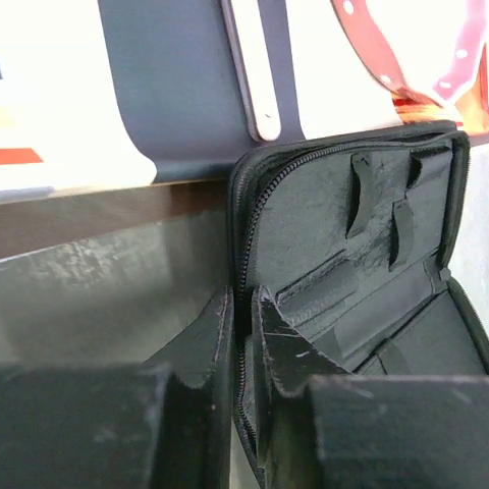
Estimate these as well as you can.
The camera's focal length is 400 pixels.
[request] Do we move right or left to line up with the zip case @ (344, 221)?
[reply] right
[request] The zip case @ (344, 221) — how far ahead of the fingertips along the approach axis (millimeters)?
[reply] 48 millimetres
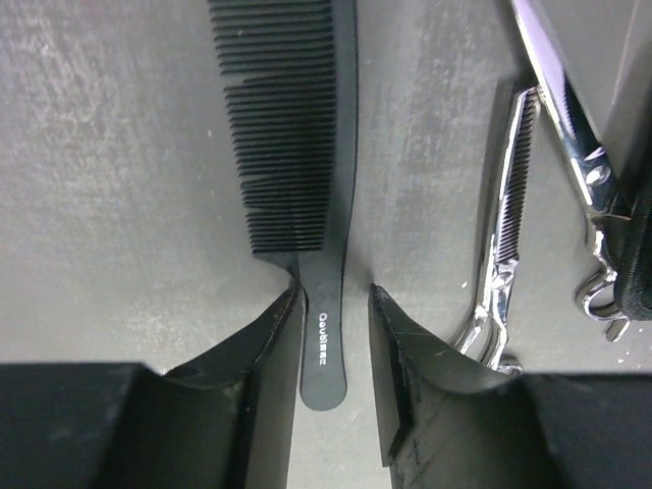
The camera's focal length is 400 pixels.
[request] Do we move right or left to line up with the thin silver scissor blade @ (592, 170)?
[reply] right
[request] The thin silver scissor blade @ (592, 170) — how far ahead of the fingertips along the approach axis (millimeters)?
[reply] 19 millimetres
